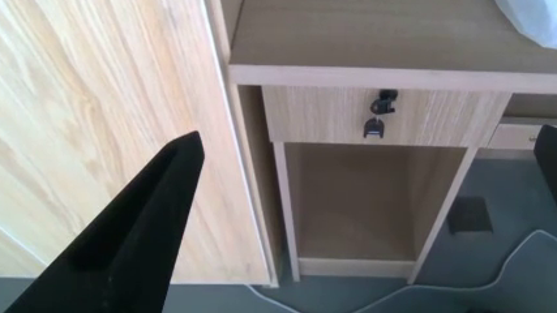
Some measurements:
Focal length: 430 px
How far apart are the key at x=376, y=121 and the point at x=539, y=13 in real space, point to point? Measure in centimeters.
20.6 centimeters
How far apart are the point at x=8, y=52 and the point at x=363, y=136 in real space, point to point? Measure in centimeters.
38.6 centimeters
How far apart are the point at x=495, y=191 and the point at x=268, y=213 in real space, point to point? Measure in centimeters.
71.6 centimeters
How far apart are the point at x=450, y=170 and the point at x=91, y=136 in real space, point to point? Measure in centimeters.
50.3 centimeters
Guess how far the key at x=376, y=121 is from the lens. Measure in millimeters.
489 millimeters
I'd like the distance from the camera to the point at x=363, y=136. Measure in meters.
0.538 meters
